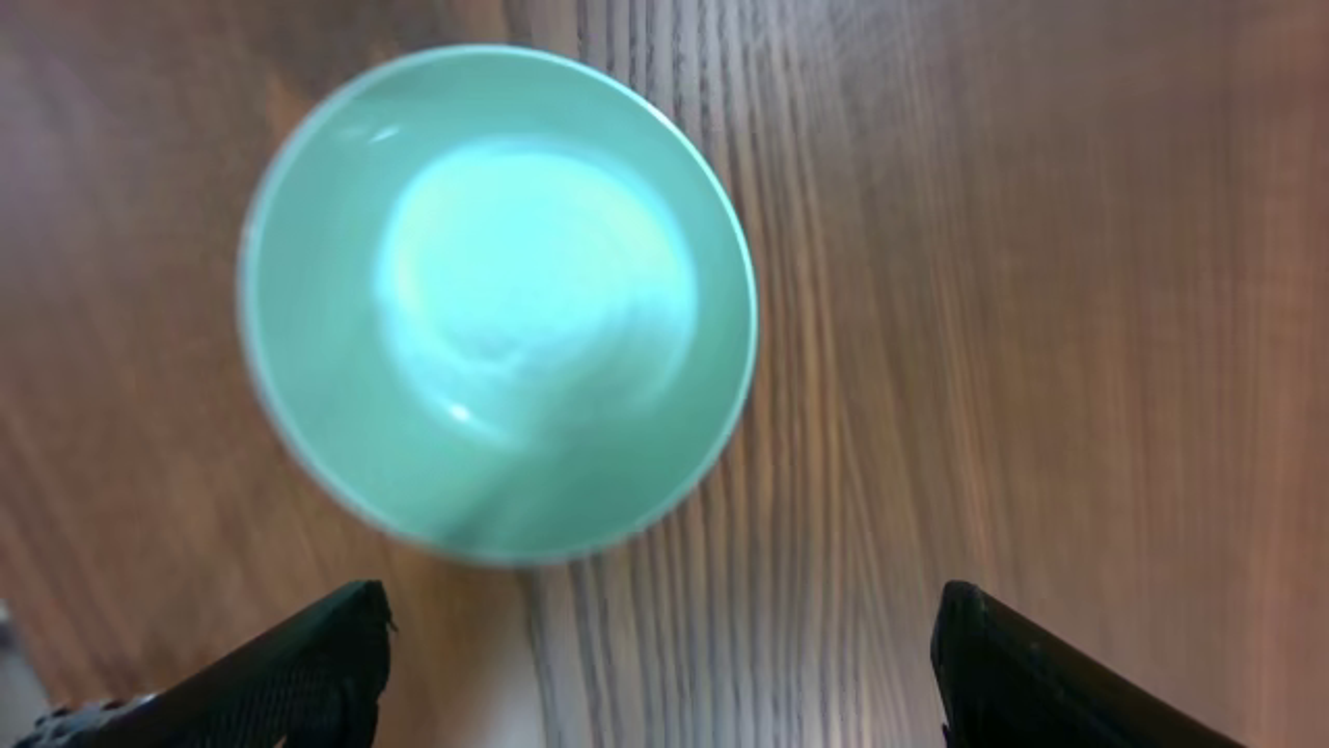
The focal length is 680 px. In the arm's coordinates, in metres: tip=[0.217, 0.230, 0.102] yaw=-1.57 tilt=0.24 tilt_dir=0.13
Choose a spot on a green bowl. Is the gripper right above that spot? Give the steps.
Green bowl: at (501, 289)
Where the gripper would land: (674, 419)
Gap right in the picture ≈ -0.053 m
Gap up in the picture ≈ 0.035 m
Picture right, in the arm's axes = (cos(yaw), sin(yaw)) = (cos(-1.57), sin(-1.57)) = (0.001, -1.000)
Picture up, in the arm's axes = (-sin(yaw), cos(yaw)) = (1.000, 0.001)
Move = gap right × picture right + gap up × picture up = -0.053 × (0.001, -1.000) + 0.035 × (1.000, 0.001) = (0.035, 0.053) m
New position = tip + move = (0.217, 0.230) + (0.035, 0.053) = (0.252, 0.283) m
Length of the move = √(0.035² + 0.053²) = 0.064 m
Lined up (within 0.02 m)? 0.064 ≥ 0.02, so no
